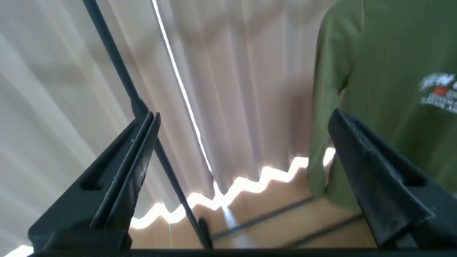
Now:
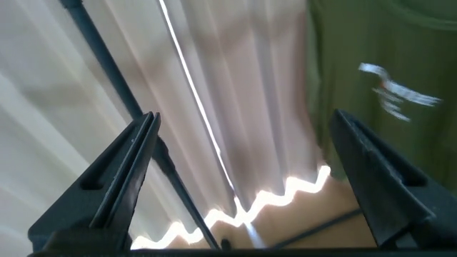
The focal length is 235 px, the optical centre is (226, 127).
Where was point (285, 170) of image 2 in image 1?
[260, 161]
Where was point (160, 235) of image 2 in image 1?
[142, 213]
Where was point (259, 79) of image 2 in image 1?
[236, 71]
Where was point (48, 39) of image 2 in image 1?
[55, 23]
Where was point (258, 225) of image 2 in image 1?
[234, 209]
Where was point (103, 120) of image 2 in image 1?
[97, 98]
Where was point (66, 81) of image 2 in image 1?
[67, 60]
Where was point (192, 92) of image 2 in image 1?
[176, 78]
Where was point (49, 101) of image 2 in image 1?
[51, 77]
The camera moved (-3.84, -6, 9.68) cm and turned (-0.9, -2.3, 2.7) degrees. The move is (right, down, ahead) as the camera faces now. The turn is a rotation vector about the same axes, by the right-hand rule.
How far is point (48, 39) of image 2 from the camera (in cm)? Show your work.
Same point in image 1: (55, 23)
Lens distortion: small
With the camera's turn undone = (55, 23) rotated by (0.9, 2.3, -2.7) degrees = (63, 29)
Parallax in x = 63 - 48 = 15 px
Pixels from centre = 63 - 226 = -163 px
Depth = (focal length * move right - pixels from centre * move ahead) / parallax = (235 * (-3.84) - (-163) * 9.68) / 15 = (-902.4 - (-1577.84)) / 15 = 675.44 / 15 = 45.0 cm
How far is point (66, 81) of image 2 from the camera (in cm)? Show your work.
Same point in image 1: (67, 60)
Lens distortion: small
With the camera's turn undone = (67, 60) rotated by (0.9, 2.3, -2.7) degrees = (77, 65)
Parallax in y = 65 - 81 = -16 px
Pixels from centre = 65 - 127 = -62 px
Depth = (focal length * move down - pixels from centre * move ahead) / parallax = (235 * (-6) - (-62) * 9.68) / (-16) = (-1410 - (-600.16)) / (-16) = -809.84 / (-16) = 50.6 cm
